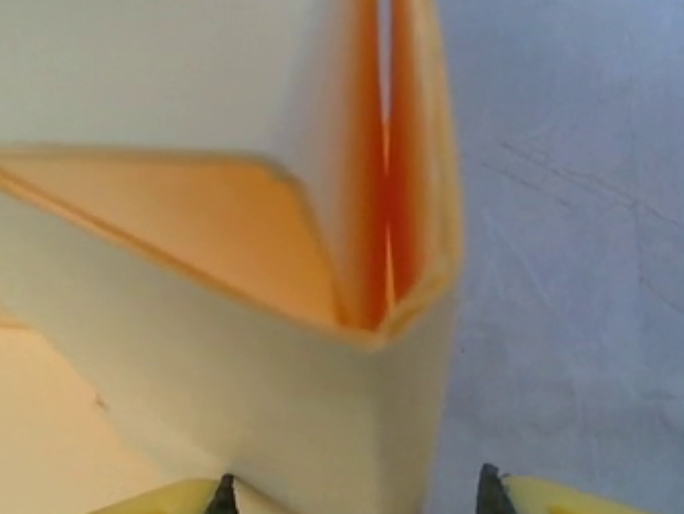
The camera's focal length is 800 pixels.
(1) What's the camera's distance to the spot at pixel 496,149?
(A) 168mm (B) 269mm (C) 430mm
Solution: A
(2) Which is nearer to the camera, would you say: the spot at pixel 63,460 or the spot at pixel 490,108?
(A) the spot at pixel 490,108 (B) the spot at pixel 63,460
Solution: B
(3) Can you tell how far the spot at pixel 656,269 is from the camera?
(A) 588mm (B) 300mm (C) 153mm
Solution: C
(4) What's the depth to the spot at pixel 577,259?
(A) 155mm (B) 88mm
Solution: A
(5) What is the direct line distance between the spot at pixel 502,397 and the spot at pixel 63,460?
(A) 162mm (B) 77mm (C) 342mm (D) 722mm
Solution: B
